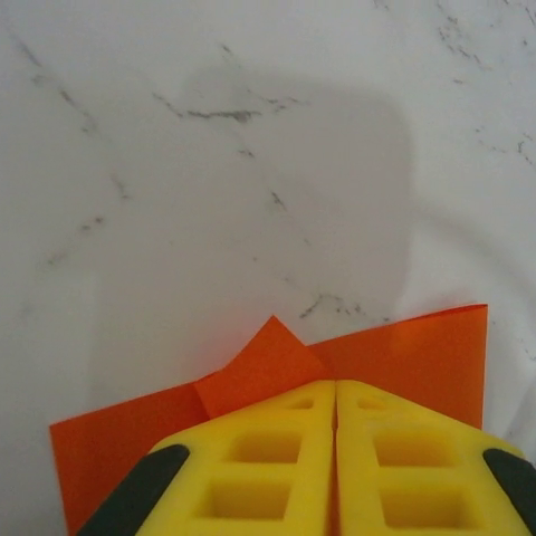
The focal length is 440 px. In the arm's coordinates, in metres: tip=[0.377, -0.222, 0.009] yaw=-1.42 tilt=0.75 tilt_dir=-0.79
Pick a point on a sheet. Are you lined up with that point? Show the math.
Sheet: pixel (427, 357)
Going straight down, the gripper lands at: (334, 402)
Offset right in the picture ≈ 0.028 m
Offset up in the picture ≈ 0.006 m
Picture right, in the arm's axes = (cos(yaw), sin(yaw)) = (cos(-1.42), sin(-1.42)) = (0.150, -0.989)
Picture up, in the arm's axes = (-sin(yaw), cos(yaw)) = (0.989, 0.150)
Move = offset right × picture right + offset up × picture up = 0.028 × (0.150, -0.989) + 0.006 × (0.989, 0.150) = (0.010, -0.027) m
Target = tip + move = (0.377, -0.222) + (0.010, -0.027) = (0.387, -0.249) m
Length of the move = √(0.010² + (-0.027)²) = 0.029 m
Lined up (within 0.02 m)? 0.029 ≥ 0.02, so no
